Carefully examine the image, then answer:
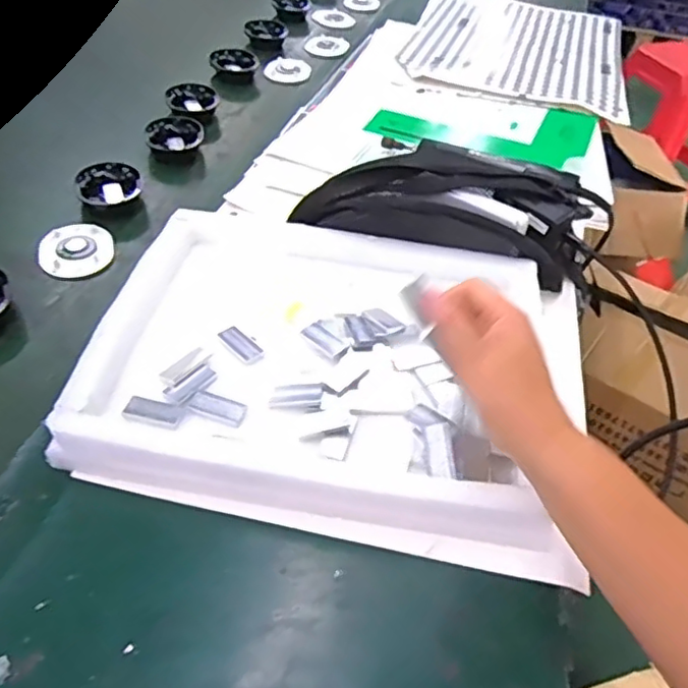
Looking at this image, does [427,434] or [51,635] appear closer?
[51,635]

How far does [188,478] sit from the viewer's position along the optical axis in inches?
17.89

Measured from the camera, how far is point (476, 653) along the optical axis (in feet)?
1.294

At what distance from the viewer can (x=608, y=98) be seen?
0.985m

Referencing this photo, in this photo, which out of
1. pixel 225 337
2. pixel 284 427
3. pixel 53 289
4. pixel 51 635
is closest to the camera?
pixel 51 635

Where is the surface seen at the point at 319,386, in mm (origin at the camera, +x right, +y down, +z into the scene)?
(-19, 33, 507)

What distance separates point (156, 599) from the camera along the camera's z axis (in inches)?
16.13

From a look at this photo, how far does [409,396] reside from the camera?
51.5cm

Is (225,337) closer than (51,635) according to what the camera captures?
No

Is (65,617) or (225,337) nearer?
(65,617)

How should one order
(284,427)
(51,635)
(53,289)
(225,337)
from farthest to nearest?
(53,289)
(225,337)
(284,427)
(51,635)

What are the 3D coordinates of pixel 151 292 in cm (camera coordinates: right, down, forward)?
(-17.4, -4.6, 58.7)

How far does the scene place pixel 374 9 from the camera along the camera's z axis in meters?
1.254

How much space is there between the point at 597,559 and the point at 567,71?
2.965ft

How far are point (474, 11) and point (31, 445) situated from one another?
3.898 ft

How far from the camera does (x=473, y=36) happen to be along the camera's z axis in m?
1.162

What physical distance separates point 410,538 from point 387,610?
0.052 m

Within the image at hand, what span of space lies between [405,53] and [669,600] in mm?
945

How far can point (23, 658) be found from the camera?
379mm

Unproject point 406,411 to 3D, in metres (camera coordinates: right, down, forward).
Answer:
(0.049, 0.052, 0.503)

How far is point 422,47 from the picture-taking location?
42.85 inches

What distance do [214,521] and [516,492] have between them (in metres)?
0.209

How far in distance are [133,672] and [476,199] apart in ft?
1.620
